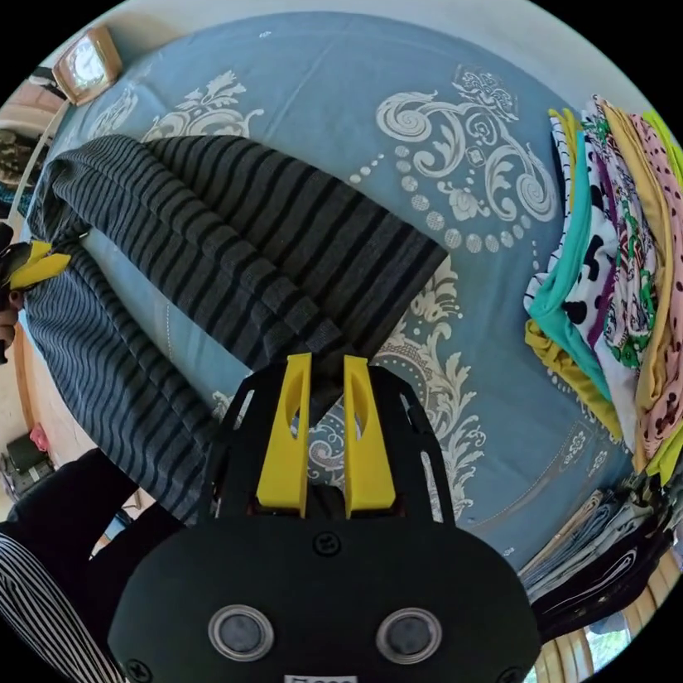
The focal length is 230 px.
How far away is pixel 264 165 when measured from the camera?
0.163 m

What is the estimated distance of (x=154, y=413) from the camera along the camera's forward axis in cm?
18.8

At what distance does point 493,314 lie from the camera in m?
0.175

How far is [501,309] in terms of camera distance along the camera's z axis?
0.174m

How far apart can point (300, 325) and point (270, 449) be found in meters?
0.098

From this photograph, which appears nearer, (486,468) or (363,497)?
(363,497)

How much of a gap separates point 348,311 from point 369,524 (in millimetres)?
145

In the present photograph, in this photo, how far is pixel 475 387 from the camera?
183mm

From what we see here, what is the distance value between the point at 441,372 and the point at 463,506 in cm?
16.5

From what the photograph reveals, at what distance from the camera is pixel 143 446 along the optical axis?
180 millimetres

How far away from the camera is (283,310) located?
0.155 meters

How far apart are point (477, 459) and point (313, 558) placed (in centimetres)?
21.9

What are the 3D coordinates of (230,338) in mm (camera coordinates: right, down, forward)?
(-91, -4, 178)

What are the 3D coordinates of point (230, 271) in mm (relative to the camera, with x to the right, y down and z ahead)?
(-82, -54, 159)

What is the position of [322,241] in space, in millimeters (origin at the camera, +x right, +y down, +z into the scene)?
(-14, -78, 171)

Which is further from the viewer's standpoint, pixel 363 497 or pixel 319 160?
pixel 319 160

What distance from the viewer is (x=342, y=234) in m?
0.169

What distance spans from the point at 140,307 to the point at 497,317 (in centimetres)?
36.5

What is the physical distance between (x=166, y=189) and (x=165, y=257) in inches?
2.65

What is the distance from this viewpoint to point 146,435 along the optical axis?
0.596 ft
